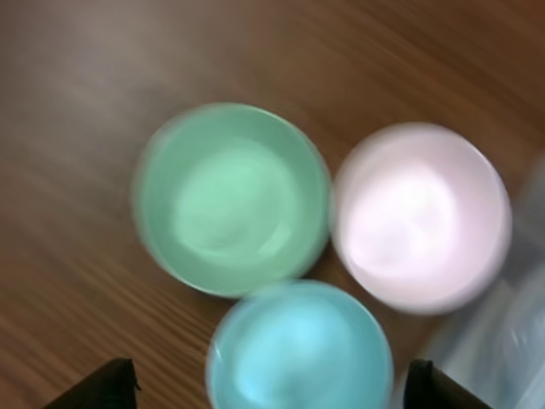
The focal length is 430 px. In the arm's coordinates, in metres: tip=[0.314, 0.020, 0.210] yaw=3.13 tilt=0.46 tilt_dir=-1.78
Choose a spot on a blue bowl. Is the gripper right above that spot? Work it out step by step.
Blue bowl: pixel (300, 364)
Where the gripper would land: (241, 270)
Offset right in the image ≈ 0.045 m
Offset up in the image ≈ -0.070 m
Image right, in the arm's axes = (cos(yaw), sin(yaw)) = (cos(3.13), sin(3.13)) = (-1.000, 0.012)
Image up, in the arm's axes = (-sin(yaw), cos(yaw)) = (-0.012, -1.000)
Move = offset right * image right + offset up * image up = 0.045 * (-1.000, 0.012) + (-0.070) * (-0.012, -1.000) = (-0.044, 0.071) m
Target = tip + move = (0.314, 0.020) + (-0.044, 0.071) = (0.270, 0.091) m
Distance to move = sqrt((-0.044)^2 + 0.071^2) = 0.084 m
Lined up (within 0.02 m)? 0.084 >= 0.02, so no
